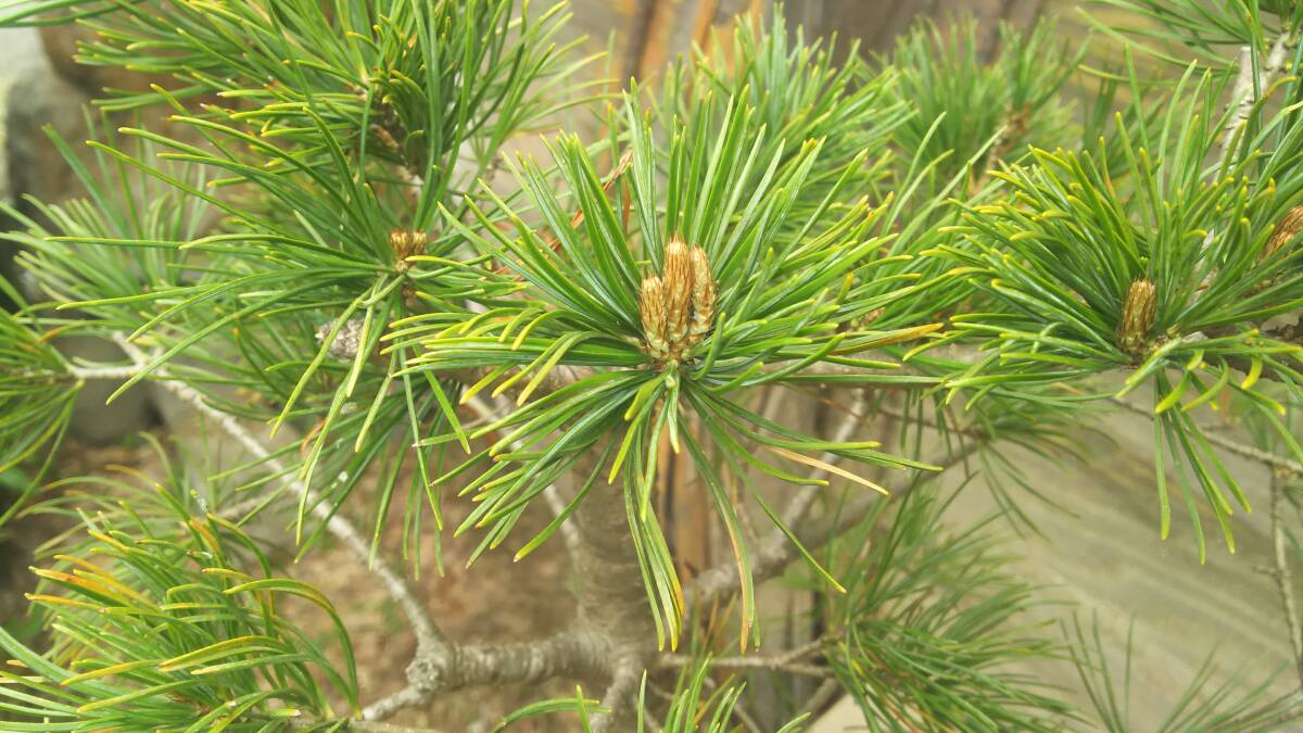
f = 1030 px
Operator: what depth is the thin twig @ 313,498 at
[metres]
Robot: 0.32 m
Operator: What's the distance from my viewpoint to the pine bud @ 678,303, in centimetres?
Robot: 18 cm
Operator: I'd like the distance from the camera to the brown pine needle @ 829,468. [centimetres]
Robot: 18 cm
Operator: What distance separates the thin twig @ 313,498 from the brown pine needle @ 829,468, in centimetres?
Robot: 19 cm
